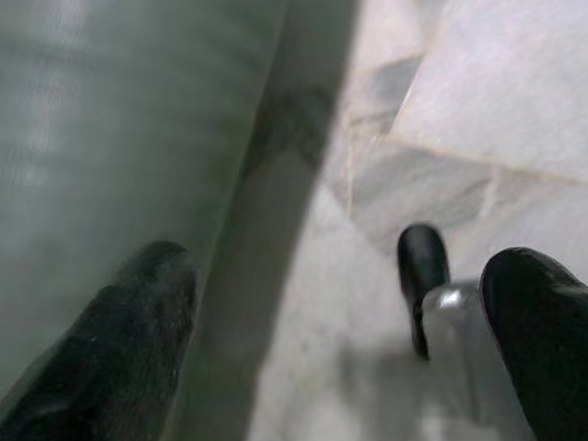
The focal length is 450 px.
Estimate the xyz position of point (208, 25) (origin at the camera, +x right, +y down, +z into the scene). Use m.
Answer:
(-0.053, -0.121, 0.286)

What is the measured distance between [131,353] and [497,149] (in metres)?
0.640

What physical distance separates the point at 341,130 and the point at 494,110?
0.214 meters

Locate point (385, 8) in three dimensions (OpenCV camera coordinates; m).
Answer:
(0.130, -0.301, 0.641)

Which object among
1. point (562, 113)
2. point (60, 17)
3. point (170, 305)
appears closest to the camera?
point (170, 305)

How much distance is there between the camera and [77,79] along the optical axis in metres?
0.255

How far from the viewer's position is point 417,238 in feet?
2.050

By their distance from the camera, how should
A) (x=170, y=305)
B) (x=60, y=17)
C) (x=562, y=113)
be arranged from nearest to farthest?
(x=170, y=305) → (x=60, y=17) → (x=562, y=113)

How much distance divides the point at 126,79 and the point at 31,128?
2.29 inches

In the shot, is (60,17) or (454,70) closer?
(60,17)

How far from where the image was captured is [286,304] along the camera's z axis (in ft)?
2.214

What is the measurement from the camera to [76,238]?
0.265m

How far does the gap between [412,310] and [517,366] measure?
1.876 feet

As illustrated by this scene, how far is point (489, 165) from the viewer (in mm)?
618

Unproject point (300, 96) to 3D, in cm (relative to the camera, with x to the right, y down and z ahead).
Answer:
(1.0, -18.2, 66.6)

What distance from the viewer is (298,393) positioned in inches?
26.45

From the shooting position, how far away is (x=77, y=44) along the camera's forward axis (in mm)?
253

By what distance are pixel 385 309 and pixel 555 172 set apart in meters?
0.302

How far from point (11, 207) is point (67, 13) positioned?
110mm

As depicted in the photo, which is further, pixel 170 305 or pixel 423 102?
pixel 423 102

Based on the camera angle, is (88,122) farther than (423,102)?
No

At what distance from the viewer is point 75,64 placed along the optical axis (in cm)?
25.4

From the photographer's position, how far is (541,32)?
1.985 feet
